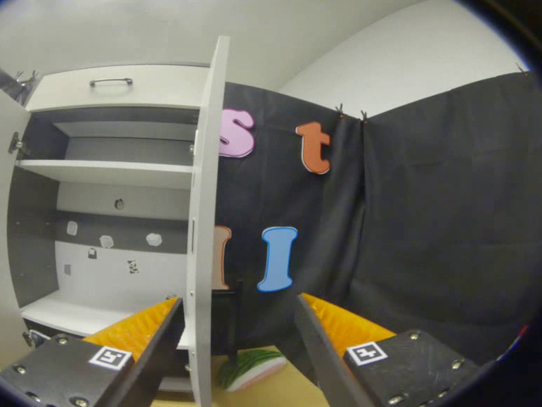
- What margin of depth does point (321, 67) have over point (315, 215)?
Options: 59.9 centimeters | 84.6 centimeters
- 59.9 centimeters
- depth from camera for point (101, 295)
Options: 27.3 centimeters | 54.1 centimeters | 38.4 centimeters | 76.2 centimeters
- 54.1 centimeters
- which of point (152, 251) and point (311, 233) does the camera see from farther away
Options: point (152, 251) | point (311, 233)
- point (311, 233)
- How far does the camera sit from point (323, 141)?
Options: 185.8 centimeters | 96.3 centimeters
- 96.3 centimeters
